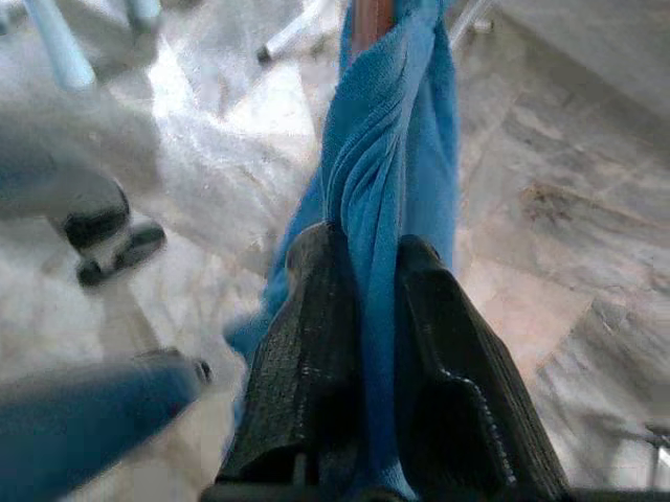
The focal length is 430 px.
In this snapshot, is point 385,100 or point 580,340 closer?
point 385,100

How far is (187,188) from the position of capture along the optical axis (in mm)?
962

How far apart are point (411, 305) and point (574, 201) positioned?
135.1 centimetres

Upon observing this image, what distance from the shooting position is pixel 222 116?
3.354 ft

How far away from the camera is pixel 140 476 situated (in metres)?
0.803

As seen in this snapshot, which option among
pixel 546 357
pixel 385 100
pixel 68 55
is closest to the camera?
pixel 385 100

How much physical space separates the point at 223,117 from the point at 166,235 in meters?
0.319

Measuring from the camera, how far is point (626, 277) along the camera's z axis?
3.939 feet

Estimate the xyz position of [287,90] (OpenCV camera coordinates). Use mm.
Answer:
(-123, -398, 1081)

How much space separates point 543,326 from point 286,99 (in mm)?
874

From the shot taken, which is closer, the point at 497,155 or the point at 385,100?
the point at 385,100

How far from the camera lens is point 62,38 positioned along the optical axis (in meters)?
0.867

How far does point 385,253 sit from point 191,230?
3.028ft

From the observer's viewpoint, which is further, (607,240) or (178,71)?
(607,240)

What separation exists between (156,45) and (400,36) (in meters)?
1.117

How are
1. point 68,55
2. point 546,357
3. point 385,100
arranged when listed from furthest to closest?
point 546,357 > point 68,55 > point 385,100

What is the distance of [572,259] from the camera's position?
3.822ft

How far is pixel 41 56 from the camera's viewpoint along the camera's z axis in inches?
37.97

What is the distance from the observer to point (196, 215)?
950mm

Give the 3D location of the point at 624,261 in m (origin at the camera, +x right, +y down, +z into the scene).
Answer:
(0.829, 0.045, 1.214)

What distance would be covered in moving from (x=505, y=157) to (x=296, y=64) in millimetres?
630

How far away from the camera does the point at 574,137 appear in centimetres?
129.5

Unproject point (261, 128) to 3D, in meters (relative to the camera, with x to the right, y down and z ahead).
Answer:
(-0.182, -0.289, 1.038)
